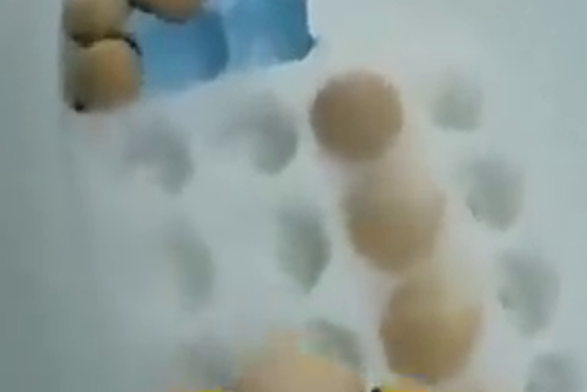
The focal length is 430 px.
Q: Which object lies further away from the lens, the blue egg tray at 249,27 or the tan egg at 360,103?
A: The blue egg tray.
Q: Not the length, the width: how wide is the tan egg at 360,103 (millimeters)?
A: 42 mm.
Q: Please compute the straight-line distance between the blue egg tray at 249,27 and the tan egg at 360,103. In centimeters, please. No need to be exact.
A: 8 cm.
